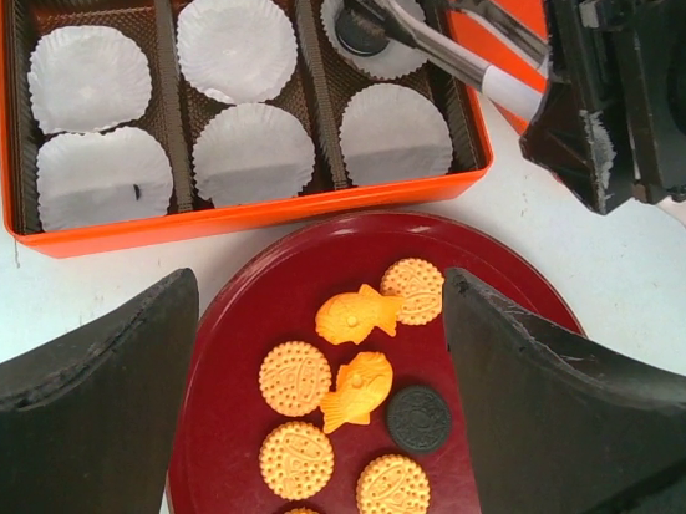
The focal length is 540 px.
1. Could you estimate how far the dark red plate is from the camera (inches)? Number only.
15.4
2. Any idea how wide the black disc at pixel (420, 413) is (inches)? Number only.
1.8
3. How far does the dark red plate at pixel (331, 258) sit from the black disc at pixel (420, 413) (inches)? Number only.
4.9
